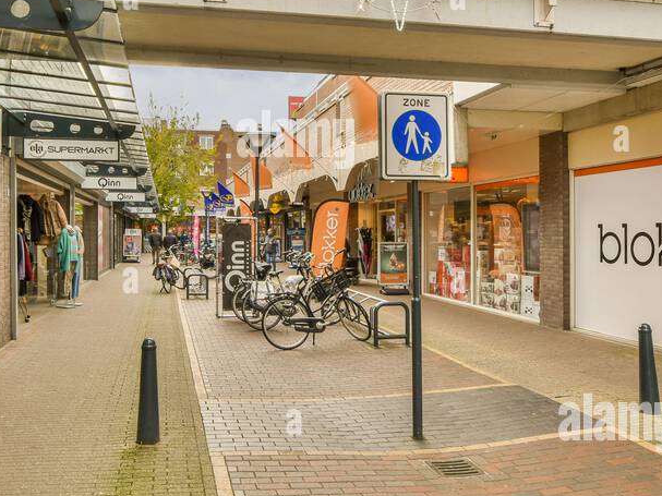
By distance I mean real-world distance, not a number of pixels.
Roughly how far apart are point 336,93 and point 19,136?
54.0 feet

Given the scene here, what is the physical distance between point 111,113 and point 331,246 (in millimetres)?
5109

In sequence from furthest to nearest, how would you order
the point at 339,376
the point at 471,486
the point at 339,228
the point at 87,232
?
the point at 87,232, the point at 339,228, the point at 339,376, the point at 471,486

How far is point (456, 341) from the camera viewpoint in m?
12.1

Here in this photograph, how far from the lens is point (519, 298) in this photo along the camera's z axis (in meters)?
15.2

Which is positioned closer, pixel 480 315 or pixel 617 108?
pixel 617 108

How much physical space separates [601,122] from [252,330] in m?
6.88

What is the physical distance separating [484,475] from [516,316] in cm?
993

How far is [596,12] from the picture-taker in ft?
28.0

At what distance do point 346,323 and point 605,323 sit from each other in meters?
4.23

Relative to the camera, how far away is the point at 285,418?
23.5 ft

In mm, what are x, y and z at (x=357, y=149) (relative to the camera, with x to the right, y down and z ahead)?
(642, -2528, 18584)

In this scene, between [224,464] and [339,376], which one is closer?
[224,464]

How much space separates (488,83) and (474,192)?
22.2ft

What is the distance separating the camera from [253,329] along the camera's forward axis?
13055mm

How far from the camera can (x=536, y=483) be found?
545 cm

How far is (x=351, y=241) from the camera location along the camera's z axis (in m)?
24.8

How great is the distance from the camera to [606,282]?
12247 mm

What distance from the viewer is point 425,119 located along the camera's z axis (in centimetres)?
635

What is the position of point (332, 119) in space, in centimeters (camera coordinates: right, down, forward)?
(1, -482, 2700)

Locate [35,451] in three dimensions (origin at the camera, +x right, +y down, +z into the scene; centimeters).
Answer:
(-239, 163, 596)

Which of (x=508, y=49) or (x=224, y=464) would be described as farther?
(x=508, y=49)

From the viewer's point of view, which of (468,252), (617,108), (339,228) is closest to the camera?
(617,108)
